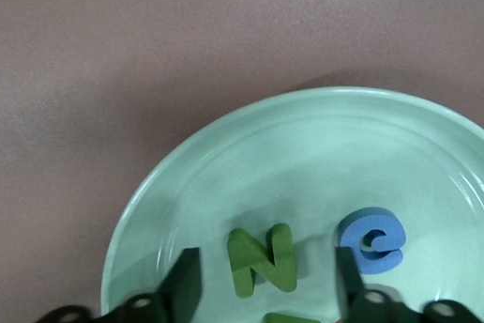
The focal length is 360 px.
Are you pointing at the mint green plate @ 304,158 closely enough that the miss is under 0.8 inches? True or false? false
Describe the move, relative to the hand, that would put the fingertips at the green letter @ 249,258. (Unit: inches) 0.3 inches to the left, 0.0 inches up and 0.1 inches forward
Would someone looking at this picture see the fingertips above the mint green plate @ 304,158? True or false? false
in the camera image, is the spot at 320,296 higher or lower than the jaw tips lower
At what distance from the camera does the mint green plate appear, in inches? 6.4 inches
